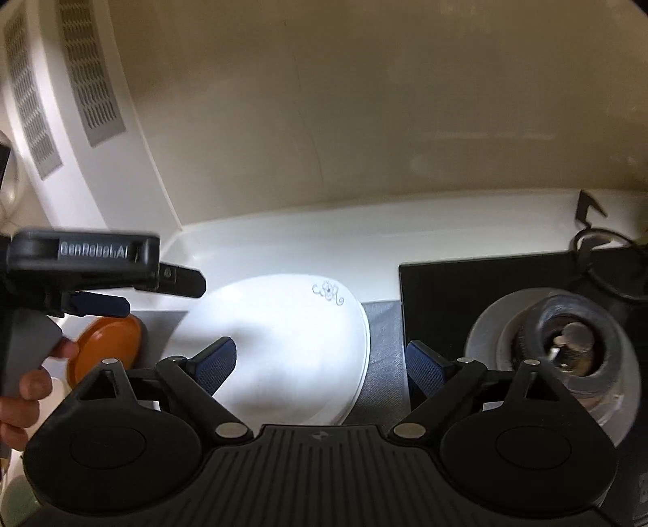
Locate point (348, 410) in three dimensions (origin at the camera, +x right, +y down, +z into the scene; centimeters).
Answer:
(2.1, 10.5, 22.0)

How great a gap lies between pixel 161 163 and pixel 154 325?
0.258 metres

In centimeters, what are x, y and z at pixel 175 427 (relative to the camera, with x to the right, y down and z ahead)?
(-3.2, 3.3, 5.4)

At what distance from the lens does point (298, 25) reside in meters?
0.276

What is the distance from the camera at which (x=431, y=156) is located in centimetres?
36.1

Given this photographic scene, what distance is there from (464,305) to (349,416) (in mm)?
163

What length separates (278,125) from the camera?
14.46 inches

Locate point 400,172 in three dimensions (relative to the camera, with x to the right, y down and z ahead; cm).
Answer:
(10.5, -13.9, 38.3)

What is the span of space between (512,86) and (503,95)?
2.1 centimetres

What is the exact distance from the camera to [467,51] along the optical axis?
263 millimetres

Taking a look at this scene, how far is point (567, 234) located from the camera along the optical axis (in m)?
0.338

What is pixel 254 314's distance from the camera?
33.0cm

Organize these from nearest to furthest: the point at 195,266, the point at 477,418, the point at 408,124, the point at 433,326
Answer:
the point at 477,418, the point at 433,326, the point at 408,124, the point at 195,266

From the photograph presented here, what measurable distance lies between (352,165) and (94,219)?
368 mm

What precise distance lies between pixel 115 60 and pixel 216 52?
0.183 metres

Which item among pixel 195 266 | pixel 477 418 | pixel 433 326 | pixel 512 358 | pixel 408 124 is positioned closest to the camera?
pixel 477 418

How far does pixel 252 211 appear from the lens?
457 millimetres

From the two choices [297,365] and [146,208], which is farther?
[146,208]

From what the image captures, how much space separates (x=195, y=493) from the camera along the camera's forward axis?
0.124ft

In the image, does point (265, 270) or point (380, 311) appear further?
point (265, 270)

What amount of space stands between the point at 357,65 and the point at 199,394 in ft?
1.233

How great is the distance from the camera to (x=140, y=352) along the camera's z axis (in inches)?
13.01

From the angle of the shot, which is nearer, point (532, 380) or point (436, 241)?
point (532, 380)
